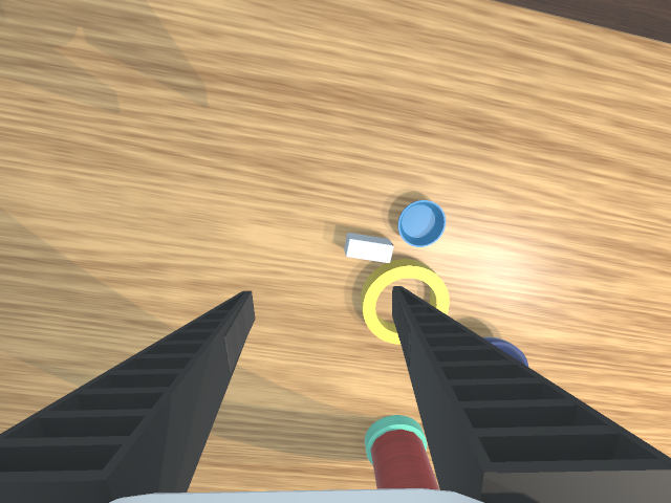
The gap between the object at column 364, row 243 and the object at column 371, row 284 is 1 cm.
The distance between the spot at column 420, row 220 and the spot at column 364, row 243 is 8 cm.
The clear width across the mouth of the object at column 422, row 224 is 5 cm.
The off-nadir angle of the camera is 18°.
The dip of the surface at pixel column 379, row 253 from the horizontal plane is 0°.
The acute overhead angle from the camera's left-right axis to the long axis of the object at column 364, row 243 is 10°.
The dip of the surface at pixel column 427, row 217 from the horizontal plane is 0°.
